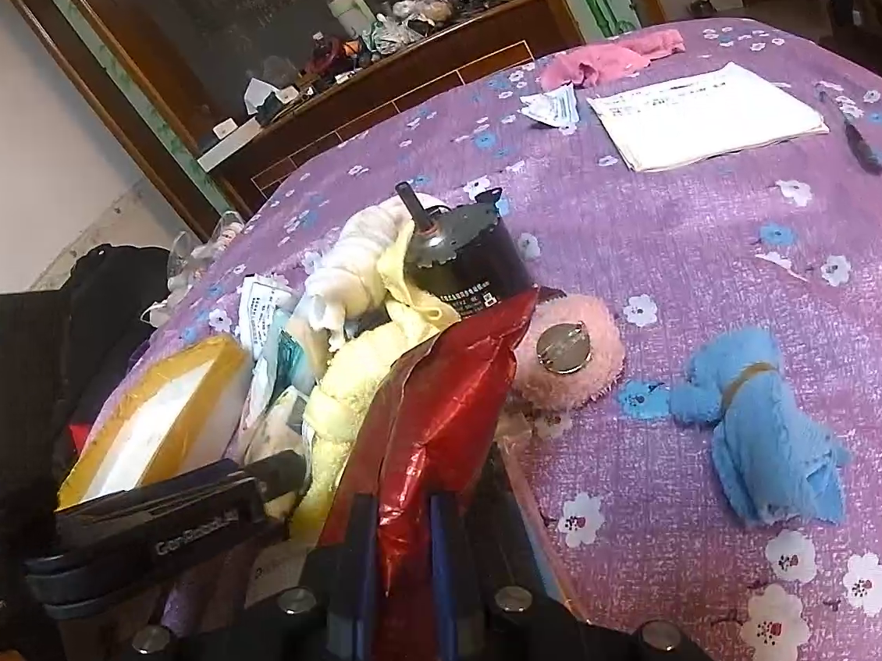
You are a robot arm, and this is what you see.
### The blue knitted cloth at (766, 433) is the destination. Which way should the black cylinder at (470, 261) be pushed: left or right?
right

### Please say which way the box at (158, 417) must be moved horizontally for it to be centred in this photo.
right

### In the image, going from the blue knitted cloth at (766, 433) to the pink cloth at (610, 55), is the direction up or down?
up

